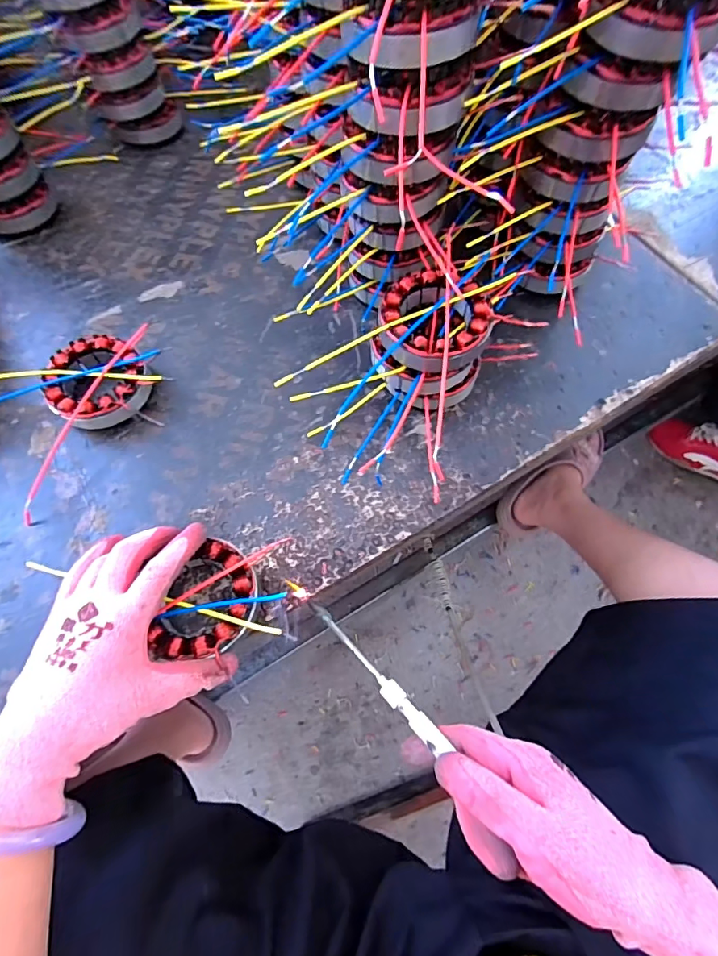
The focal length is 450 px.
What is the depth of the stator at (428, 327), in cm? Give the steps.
Endpoints: (379, 321), (493, 321)
Actual size ≈ 9.0 cm
Size in pixels = 493 - 379 = 114 px
Distance from the camera = focal length · actual size / size in pixels = 450 · 9.0 / 114 = 35.5 cm
